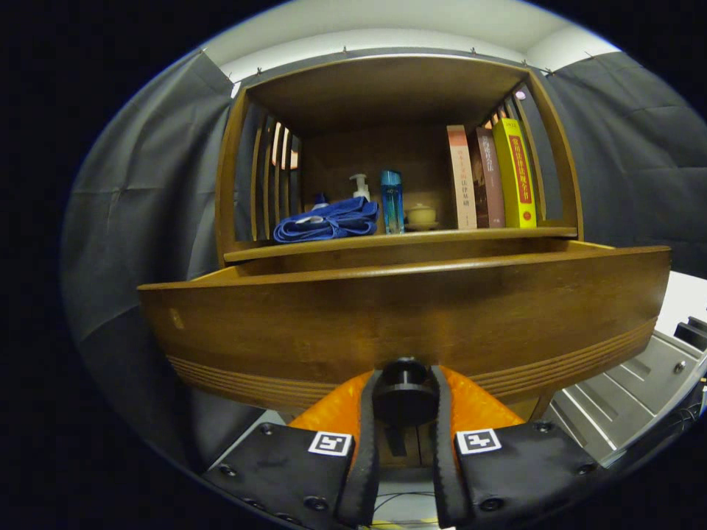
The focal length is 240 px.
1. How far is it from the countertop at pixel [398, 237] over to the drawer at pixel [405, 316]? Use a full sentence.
The estimated distance from the drawer at pixel [405, 316] to the countertop at pixel [398, 237] is 17.5 centimeters.
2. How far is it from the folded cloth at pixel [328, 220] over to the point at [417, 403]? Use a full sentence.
The estimated distance from the point at [417, 403] to the folded cloth at pixel [328, 220] is 36.3 centimeters.
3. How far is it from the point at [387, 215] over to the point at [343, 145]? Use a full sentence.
The estimated distance from the point at [343, 145] to the point at [387, 215] is 29.9 centimeters.
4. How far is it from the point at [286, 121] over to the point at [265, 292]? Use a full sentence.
The estimated distance from the point at [265, 292] to the point at [286, 121] is 60.6 centimeters.
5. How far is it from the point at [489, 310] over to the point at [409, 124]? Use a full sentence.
The estimated distance from the point at [409, 124] to the point at [489, 310] is 69.4 centimeters.
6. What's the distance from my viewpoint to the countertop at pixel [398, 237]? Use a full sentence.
The estimated depth of the countertop at pixel [398, 237] from the camera is 29.5 centimeters.
